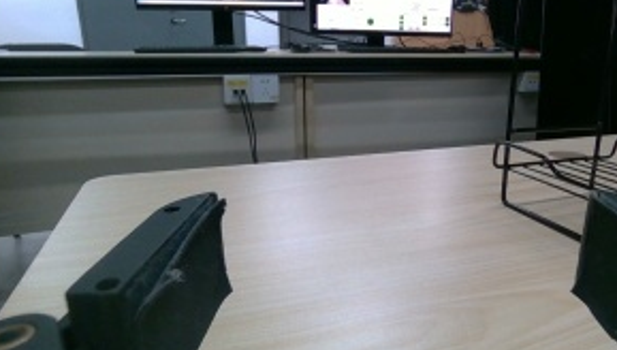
Prompt: Estimate the real-world distance between the spot at pixel (x=84, y=24) and the spot at pixel (x=112, y=165). (Unit: feet) Use a full sentence.
Response: distance from the spot at pixel (x=84, y=24) to the spot at pixel (x=112, y=165) is roughly 5.5 ft

Prompt: Quick one: depth of the spot at pixel (x=163, y=1) in feet? Tell me briefly.
Response: The depth of the spot at pixel (x=163, y=1) is 5.4 ft.

Prompt: How far does the spot at pixel (x=421, y=126) lie from the point of view of this shot in feet? Use a full sentence.
Response: The picture puts the spot at pixel (x=421, y=126) at a depth of 5.1 ft.

Prompt: Am I right that the spot at pixel (x=139, y=41) is closer to the camera than the spot at pixel (x=387, y=242), or not? Answer yes or no.
Response: no

Prompt: Would you say the spot at pixel (x=84, y=24) lies more than 5 ft from where the camera is? Answer yes or no.
Response: yes

